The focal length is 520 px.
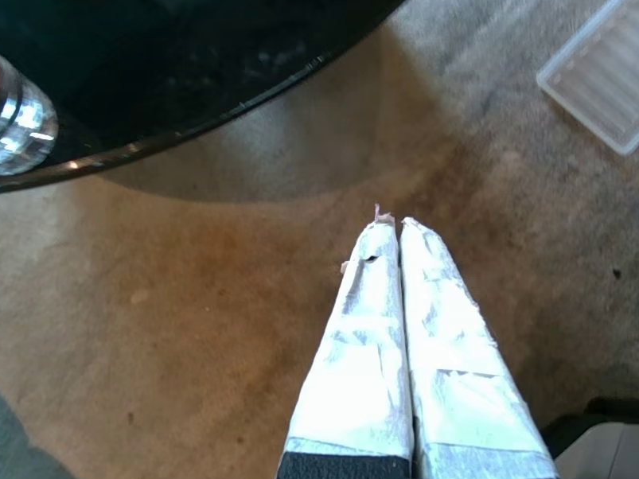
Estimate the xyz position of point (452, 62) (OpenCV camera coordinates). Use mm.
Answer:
(206, -273, 798)

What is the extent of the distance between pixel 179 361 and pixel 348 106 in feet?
1.478

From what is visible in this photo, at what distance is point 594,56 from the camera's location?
0.782m

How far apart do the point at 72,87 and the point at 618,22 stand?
808 millimetres

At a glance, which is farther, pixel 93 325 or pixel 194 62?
pixel 93 325

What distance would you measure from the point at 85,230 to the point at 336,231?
14.61 inches

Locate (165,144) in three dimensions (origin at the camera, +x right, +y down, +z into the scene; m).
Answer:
(-0.099, -0.061, 0.341)

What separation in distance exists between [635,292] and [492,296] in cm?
20.4

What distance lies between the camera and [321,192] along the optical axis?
0.767 meters

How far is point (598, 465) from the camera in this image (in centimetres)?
44.2

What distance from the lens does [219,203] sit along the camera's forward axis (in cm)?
77.5

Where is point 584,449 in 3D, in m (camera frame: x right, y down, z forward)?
(0.241, 0.191, 0.445)

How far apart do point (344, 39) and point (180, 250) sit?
0.496 meters

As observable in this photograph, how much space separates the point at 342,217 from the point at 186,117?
1.437 feet

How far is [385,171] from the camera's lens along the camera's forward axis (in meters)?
0.768

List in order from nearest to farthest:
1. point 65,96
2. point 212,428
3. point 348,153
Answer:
point 65,96
point 212,428
point 348,153

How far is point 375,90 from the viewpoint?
31.33 inches

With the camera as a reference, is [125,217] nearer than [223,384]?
No

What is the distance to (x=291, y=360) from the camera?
0.720 metres

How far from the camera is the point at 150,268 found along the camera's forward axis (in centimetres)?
76.1

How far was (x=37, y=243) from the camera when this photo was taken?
0.783 metres

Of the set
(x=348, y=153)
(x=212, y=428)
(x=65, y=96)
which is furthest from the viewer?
(x=348, y=153)

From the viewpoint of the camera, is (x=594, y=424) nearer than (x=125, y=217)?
Yes
